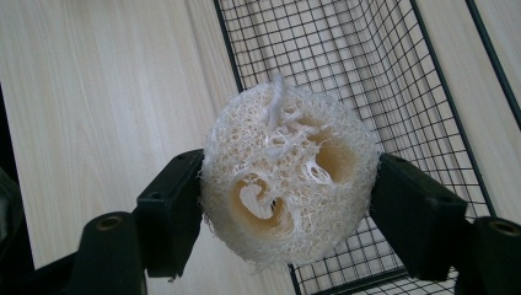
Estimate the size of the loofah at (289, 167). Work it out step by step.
Real span ≈ 5.3 cm
Edges: (245, 258), (326, 95)
Span in pixels = √((326 - 245)² + (258 - 95)²) = 182 px
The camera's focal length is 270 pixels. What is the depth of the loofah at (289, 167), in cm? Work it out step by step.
Distance from the camera = focal length · real span / span in pixels = 270 · 5.3 / 182 = 7.9 cm
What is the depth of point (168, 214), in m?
0.064
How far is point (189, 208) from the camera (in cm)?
7.7
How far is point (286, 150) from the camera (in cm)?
7.3
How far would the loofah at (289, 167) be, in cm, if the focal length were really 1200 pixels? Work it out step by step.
Distance from the camera = focal length · real span / span in pixels = 1200 · 5.3 / 182 = 34.9 cm
